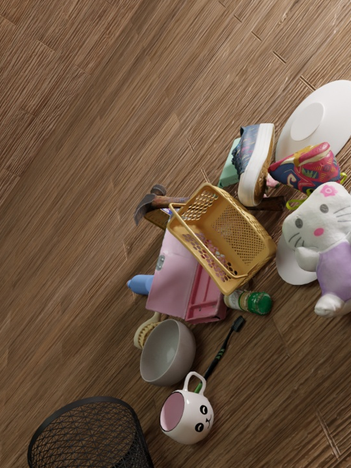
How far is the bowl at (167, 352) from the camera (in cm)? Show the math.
Edges: (168, 318), (168, 386)
True size across the line of sight ≈ 13.6 cm
Size in pixels = 386 − 318 = 68 px
Focal length ≈ 600 px
Distance = focal length × true size ÷ size in pixels = 600 × 13.6 ÷ 68 = 120.0 cm
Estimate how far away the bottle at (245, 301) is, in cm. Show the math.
Edges: (223, 300), (272, 304)
True size across the line of sight ≈ 9.0 cm
Size in pixels = √((272 − 223)² + (304 − 300)²) = 49 px
Distance = focal length × true size ÷ size in pixels = 600 × 9.0 ÷ 49 = 110.2 cm
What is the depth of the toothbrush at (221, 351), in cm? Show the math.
Edges: (243, 316), (203, 377)
True size across the line of sight ≈ 13.5 cm
Size in pixels = √((243 − 203)² + (377 − 316)²) = 73 px
Distance = focal length × true size ÷ size in pixels = 600 × 13.5 ÷ 73 = 111.0 cm
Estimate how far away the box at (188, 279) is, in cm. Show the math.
Edges: (169, 231), (147, 309)
True size across the line of sight ≈ 16.6 cm
Size in pixels = √((169 − 147)² + (309 − 231)²) = 81 px
Distance = focal length × true size ÷ size in pixels = 600 × 16.6 ÷ 81 = 123.0 cm
